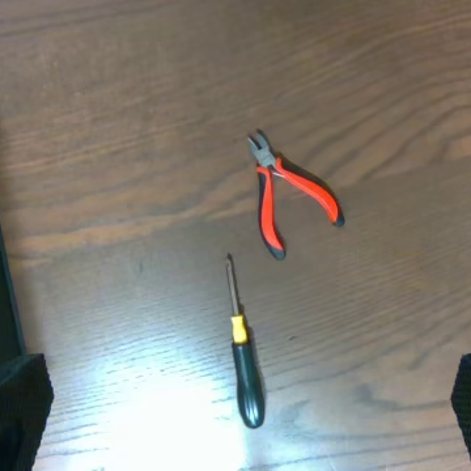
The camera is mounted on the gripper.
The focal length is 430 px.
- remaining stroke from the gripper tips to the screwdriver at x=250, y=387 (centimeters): 20.9
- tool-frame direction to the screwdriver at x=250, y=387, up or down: down
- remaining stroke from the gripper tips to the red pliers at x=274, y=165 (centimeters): 28.5
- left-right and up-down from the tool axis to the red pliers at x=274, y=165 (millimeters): 20 to the right, then 27 down
